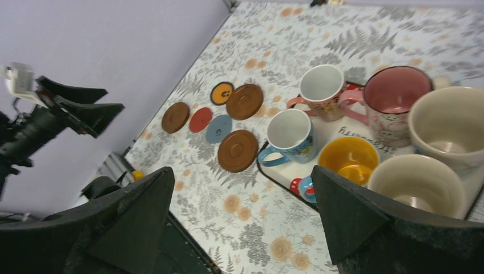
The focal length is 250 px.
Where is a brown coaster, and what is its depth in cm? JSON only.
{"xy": [239, 145], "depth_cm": 60.5}
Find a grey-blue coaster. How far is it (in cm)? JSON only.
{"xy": [219, 128], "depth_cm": 67.2}
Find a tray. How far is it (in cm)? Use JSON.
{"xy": [347, 127], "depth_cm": 49.4}
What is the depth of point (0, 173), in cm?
42.0
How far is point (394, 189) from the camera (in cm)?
34.6
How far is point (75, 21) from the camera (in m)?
0.676
